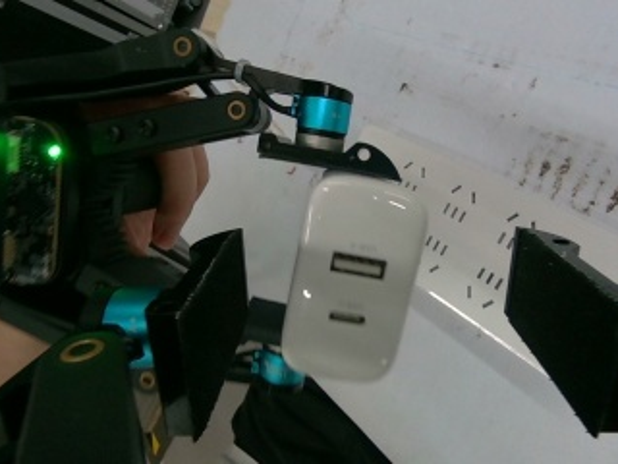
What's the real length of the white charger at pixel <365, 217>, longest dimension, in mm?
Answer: 37
